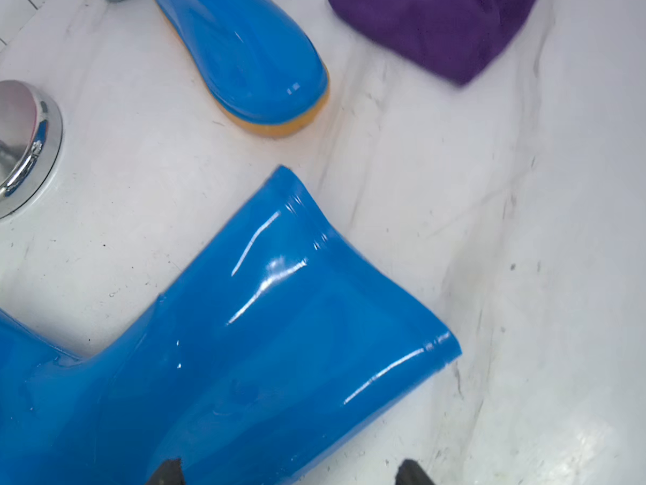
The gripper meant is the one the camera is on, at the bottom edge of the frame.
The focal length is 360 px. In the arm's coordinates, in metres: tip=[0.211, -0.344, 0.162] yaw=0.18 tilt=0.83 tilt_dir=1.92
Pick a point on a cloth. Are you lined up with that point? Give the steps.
Cloth: pixel (442, 6)
Going straight down, the gripper lands at: (313, 439)
Offset right in the image ≈ 0.106 m
Offset up in the image ≈ 0.270 m
Image right, in the arm's axes = (cos(yaw), sin(yaw)) = (cos(0.18), sin(0.18)) = (0.984, 0.179)
Image up, in the arm's axes = (-sin(yaw), cos(yaw)) = (-0.179, 0.984)
Move = offset right × image right + offset up × image up = 0.106 × (0.984, 0.179) + 0.270 × (-0.179, 0.984) = (0.056, 0.285) m
Goal = tip + move = (0.211, -0.344) + (0.056, 0.285) = (0.267, -0.059) m
Distance to move = √(0.056² + 0.285²) = 0.290 m
Lined up (within 0.02 m)? 0.290 ≥ 0.02, so no
